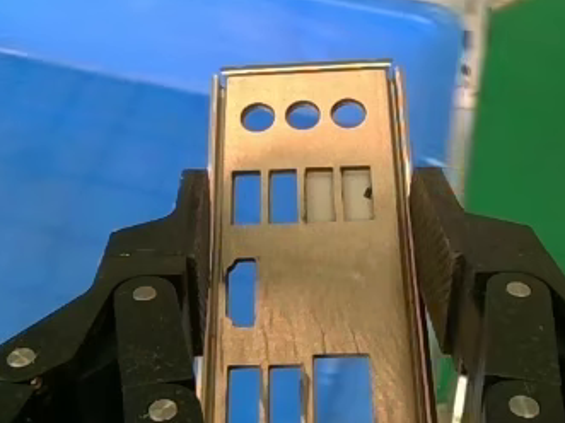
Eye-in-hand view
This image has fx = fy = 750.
the plate at (313, 302) depth ... 6.2 inches.
point (369, 229) depth ... 6.5 inches.
point (26, 123) depth ... 13.6 inches.
point (352, 301) depth ... 6.2 inches.
point (408, 17) depth ... 11.4 inches.
